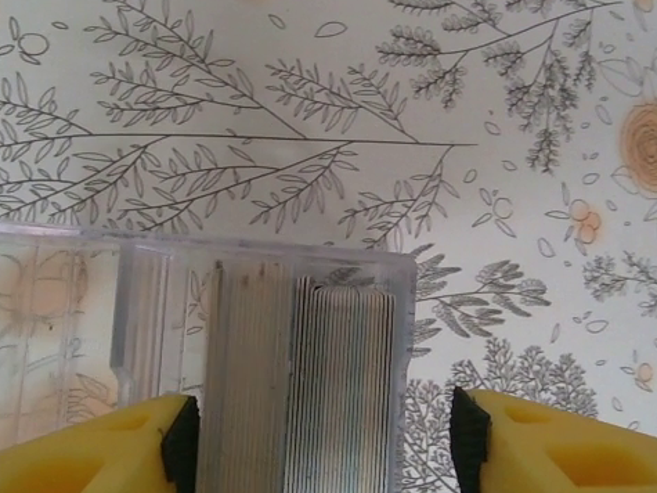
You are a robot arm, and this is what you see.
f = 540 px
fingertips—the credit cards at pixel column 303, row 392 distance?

0.4 inches

